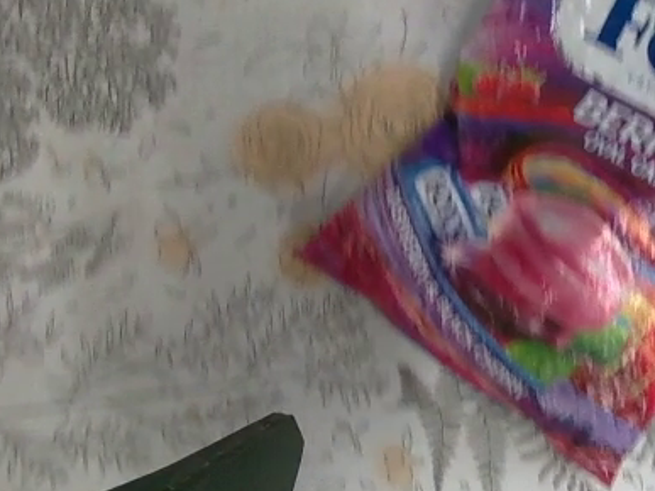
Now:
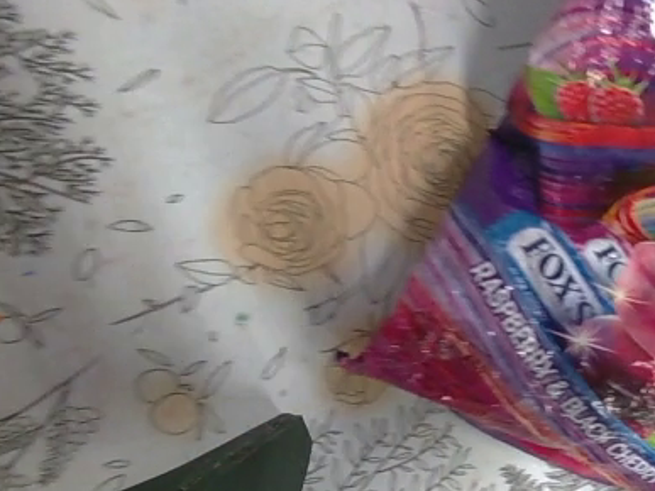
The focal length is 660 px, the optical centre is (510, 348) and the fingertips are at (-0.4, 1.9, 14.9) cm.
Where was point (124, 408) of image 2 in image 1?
[144, 244]
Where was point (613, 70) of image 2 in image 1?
[520, 63]
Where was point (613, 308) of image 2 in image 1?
[484, 236]
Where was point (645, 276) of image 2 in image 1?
[518, 215]
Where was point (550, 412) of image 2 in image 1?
[430, 309]
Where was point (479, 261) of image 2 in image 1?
[389, 184]
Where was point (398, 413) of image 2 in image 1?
[325, 299]
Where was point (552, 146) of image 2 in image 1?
[465, 115]
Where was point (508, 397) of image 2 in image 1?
[399, 291]
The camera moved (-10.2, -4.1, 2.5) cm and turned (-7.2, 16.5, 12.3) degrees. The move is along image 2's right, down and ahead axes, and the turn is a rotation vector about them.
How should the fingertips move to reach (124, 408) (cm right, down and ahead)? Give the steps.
Same point in image 1: (144, 244)
Lens distortion: small
Without the rotation = (144, 244) rotated by (7.2, -16.5, -12.3) degrees = (-205, 247)
Shift in x = -205 - 124 = -329 px
Pixels from centre = -205 - 510 = -715 px
Depth = (focal length × move right - pixels from centre × move ahead) / shift = (660 × (-10.2) - (-715) × 2.5) / (-329) = (-6732 - (-1787.5)) / (-329) = -4944.5 / (-329) = 15.0 cm
Right of the camera = (x - centre x) × depth / focal length = (124 - 510) × 15.0 / 660 = -8.8 cm
Down from the camera = (y - centre y) × depth / focal length = (408 - 348) × 15.0 / 660 = 1.4 cm
From the fingertips = (right, down, depth) - fingertips = (-8.8, 1.4, 15.0) - (-0.4, 1.9, 14.9) = (-8.4, -0.5, 0.1) cm
If I closed now, would that point be between the fingertips? no
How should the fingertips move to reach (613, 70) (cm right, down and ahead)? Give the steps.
Same point in image 1: (520, 63)
Lens distortion: small
Without the rotation = (520, 63) rotated by (7.2, -16.5, -12.3) degrees = (241, -34)
Shift in x = 241 - 613 = -372 px
Pixels from centre = 241 - 510 = -269 px
Depth = (focal length × move right - pixels from centre × move ahead) / shift = (660 × (-10.2) - (-269) × 2.5) / (-372) = (-6732 - (-672.5)) / (-372) = -6059.5 / (-372) = 16.3 cm
Right of the camera = (x - centre x) × depth / focal length = (613 - 510) × 16.3 / 660 = 2.5 cm
Down from the camera = (y - centre y) × depth / focal length = (70 - 348) × 16.3 / 660 = -6.9 cm
From the fingertips = (right, down, depth) - fingertips = (2.5, -6.9, 16.3) - (-0.4, 1.9, 14.9) = (2.9, -8.8, 1.4) cm
If I closed now, would that point be between the fingertips? no
